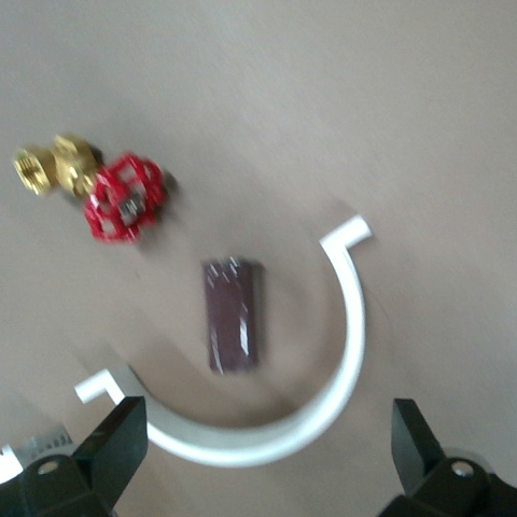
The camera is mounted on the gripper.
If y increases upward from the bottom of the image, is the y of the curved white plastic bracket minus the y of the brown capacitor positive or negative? negative
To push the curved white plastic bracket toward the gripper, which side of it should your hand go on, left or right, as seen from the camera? left
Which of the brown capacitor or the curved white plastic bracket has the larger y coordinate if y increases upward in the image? the brown capacitor
